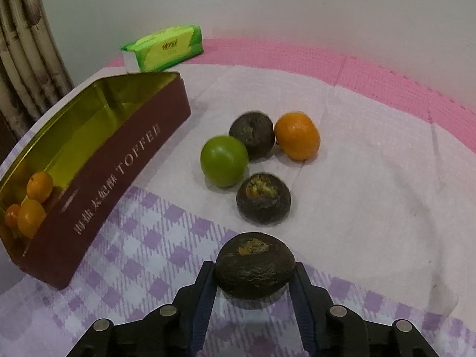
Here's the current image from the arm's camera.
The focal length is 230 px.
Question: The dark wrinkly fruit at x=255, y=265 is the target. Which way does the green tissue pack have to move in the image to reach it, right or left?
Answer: right

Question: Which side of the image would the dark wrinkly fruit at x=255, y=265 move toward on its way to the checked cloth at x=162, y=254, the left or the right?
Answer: left

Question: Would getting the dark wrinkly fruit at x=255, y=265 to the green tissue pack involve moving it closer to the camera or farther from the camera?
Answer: farther

